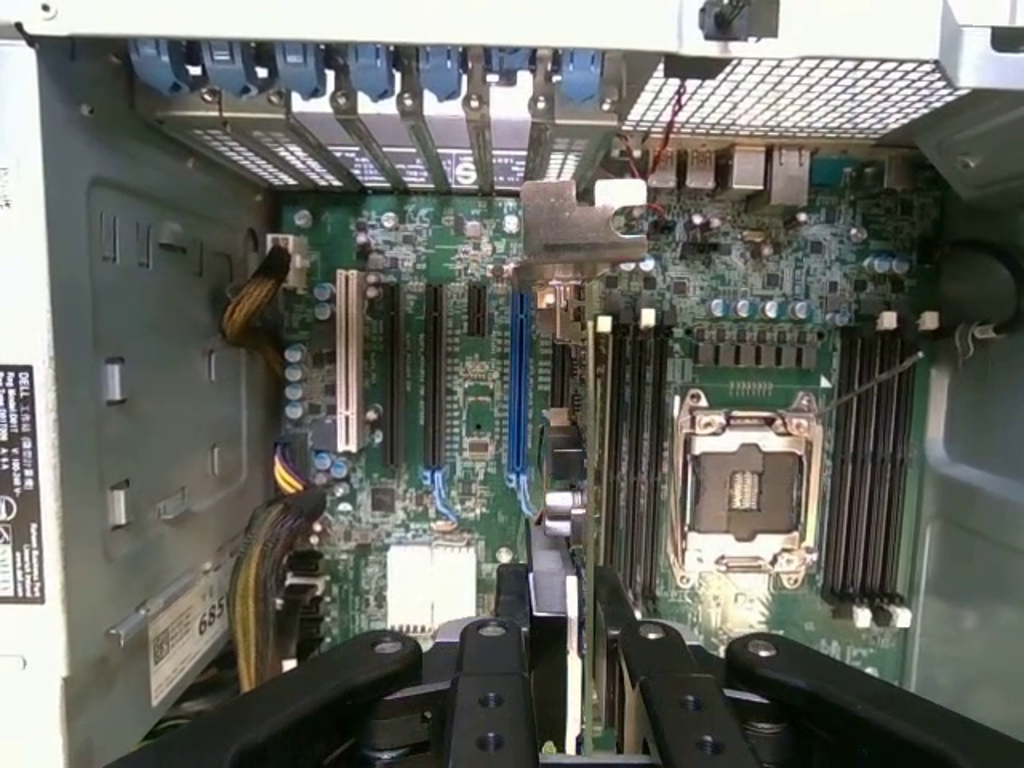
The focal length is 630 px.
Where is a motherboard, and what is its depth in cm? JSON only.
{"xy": [424, 368], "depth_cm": 30.7}
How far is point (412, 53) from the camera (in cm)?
18.2
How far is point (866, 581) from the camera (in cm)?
32.0
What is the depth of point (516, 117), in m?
0.20
